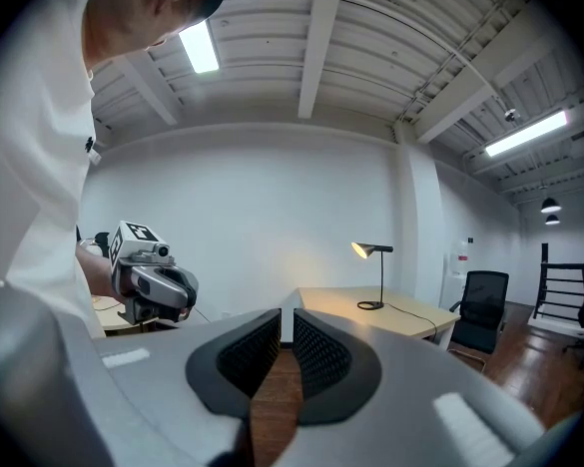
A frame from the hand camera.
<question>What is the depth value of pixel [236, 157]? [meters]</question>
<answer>1.610 meters.</answer>
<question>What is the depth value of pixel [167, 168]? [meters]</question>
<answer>1.563 meters.</answer>
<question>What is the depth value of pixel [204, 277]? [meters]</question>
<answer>1.496 meters.</answer>
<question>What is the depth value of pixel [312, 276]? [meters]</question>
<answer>1.546 meters.</answer>
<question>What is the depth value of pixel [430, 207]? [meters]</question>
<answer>1.428 meters.</answer>
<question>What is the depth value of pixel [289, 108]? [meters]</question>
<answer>1.600 meters.</answer>
